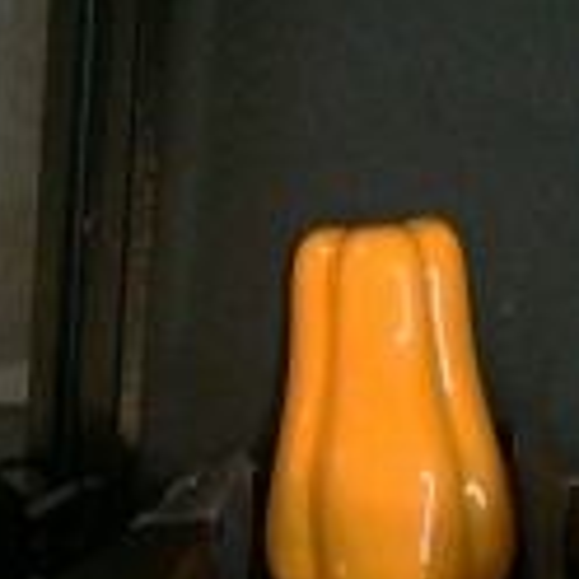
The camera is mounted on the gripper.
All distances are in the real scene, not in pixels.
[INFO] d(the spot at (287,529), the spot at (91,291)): 0.05m
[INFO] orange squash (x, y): (389,422)
